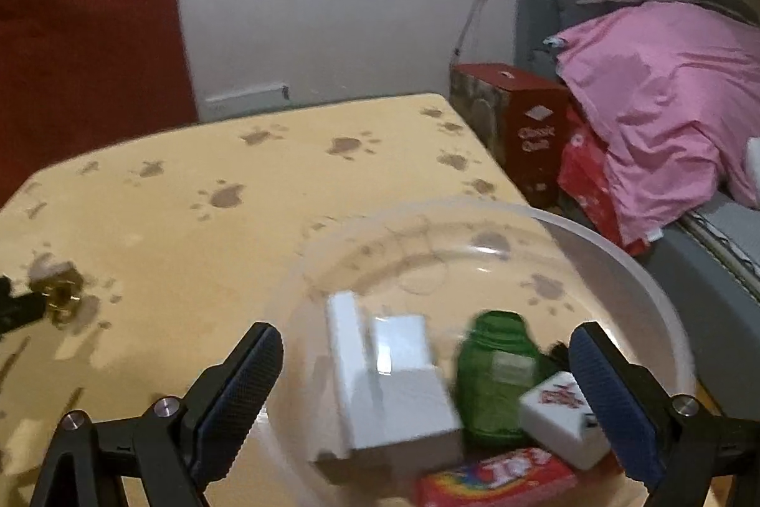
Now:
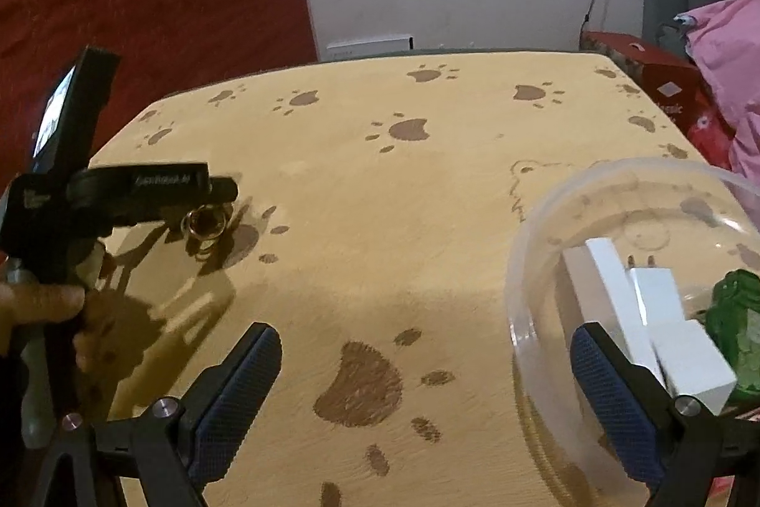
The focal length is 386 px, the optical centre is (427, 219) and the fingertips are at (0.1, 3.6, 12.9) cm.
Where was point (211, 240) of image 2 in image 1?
[67, 311]
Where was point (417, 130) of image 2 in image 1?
[233, 196]
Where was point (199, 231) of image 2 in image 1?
[59, 303]
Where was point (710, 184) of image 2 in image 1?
[508, 216]
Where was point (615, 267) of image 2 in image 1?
[350, 320]
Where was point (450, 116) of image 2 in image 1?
[266, 178]
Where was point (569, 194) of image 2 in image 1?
[346, 247]
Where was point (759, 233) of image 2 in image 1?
[566, 258]
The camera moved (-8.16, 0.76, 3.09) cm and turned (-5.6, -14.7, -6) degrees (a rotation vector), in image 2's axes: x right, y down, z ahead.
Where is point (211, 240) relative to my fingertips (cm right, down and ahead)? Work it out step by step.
Same point in image 1: (67, 311)
Lens distortion: too large to triangulate
Estimated depth ≈ 25.0 cm
Right of the camera ≈ -15.9 cm
Down from the camera ≈ 1.6 cm
Offset = (right, down, depth) - fingertips = (-15.9, 1.6, 25.0) - (0.1, 3.6, 12.9) = (-16.0, -2.0, 12.1) cm
Would the fingertips close on that exact spot? no
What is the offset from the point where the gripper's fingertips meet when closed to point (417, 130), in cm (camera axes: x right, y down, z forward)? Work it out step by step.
Same point in image 1: (233, 196)
Lens distortion: too large to triangulate
Estimated depth ≈ 34.0 cm
Right of the camera ≈ -0.9 cm
Down from the camera ≈ -8.0 cm
Offset = (right, down, depth) - fingertips = (-0.9, -8.0, 34.0) - (0.1, 3.6, 12.9) = (-1.0, -11.6, 21.1) cm
Would the fingertips close on that exact spot? no
